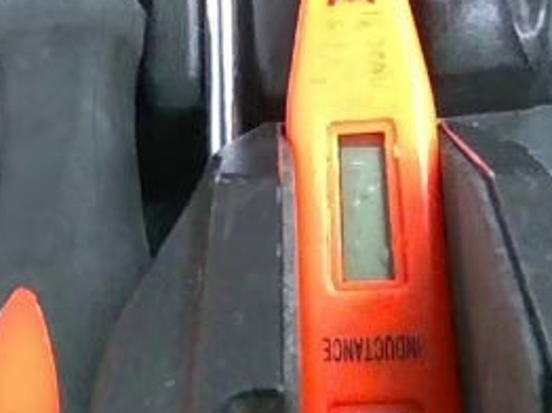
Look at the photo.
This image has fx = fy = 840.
Q: From this vantage point, how far off is the spot at pixel [169, 95]?
A. 11.1 centimeters
B. 5.5 centimeters
A: A
Q: What margin of depth does the spot at pixel [28, 260] have over the spot at pixel [255, 304]?
A. 5.7 centimeters
B. 10.3 centimeters
C. 18.9 centimeters
D. 3.1 centimeters
A: D
Q: Need to know the nearer one: the spot at pixel [333, 272] or the spot at pixel [215, 361].
A. the spot at pixel [333, 272]
B. the spot at pixel [215, 361]
A: B
Q: Need depth of the spot at pixel [409, 43] from the camera.
A. 21.6 centimeters
B. 14.2 centimeters
C. 9.4 centimeters
A: C
Q: What distance is the spot at pixel [7, 399] from the camera at?
A. 9.5 centimeters
B. 18.6 centimeters
A: A
